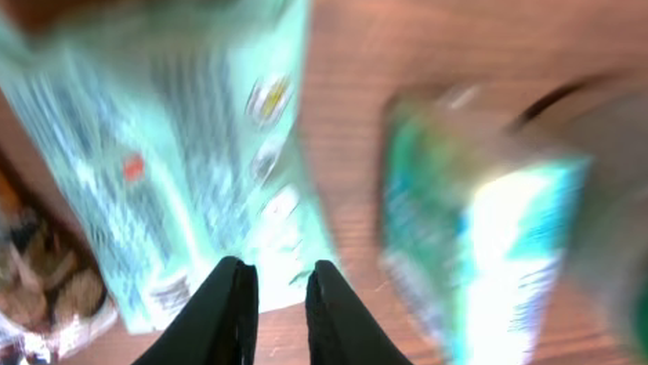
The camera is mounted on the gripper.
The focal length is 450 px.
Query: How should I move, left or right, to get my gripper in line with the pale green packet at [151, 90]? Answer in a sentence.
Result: To bring the tool in line with the pale green packet at [151, 90], nudge it left.
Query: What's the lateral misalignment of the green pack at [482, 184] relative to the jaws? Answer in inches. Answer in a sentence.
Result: The lateral move that lines the hand up with the green pack at [482, 184] is 2.0 inches right.
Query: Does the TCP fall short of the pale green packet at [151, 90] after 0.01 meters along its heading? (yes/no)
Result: yes
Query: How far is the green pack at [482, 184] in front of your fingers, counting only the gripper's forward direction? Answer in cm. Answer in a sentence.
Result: Ignoring sideways offset, the green pack at [482, 184] is ahead of the fingertips along the gripper's axis by 1.8 centimeters.
